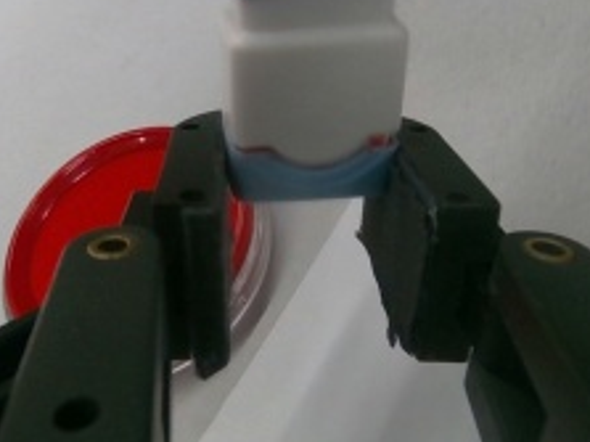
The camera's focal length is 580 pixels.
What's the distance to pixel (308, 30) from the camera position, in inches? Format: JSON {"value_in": 3.2}
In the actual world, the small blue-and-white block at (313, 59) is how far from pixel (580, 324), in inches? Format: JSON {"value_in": 1.9}
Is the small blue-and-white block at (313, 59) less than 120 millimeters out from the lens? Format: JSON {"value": true}
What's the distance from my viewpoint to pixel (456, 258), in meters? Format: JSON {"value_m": 0.087}
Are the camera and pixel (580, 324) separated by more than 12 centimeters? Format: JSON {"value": false}
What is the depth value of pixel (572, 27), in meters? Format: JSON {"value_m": 0.181}
